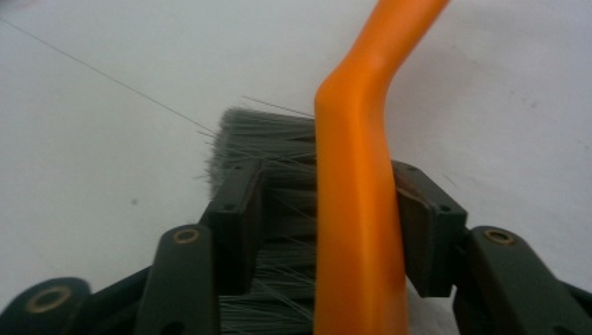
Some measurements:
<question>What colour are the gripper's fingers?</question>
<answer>Black</answer>
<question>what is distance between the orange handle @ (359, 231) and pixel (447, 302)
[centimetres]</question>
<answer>5.2 cm</answer>
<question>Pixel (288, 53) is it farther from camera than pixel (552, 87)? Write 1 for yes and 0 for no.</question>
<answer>1</answer>
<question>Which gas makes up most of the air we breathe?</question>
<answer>Nitrogen</answer>
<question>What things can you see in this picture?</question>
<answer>A brush, gripper fingers and a pale surface</answer>
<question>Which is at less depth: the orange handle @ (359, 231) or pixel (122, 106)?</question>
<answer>the orange handle @ (359, 231)</answer>
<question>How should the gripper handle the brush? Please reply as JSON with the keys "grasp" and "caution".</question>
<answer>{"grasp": "close the fingers firmly on either side of the handle", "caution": "avoid crushing or bending the bristles"}</answer>
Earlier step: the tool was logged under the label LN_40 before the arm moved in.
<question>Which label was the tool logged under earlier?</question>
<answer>LN_40</answer>
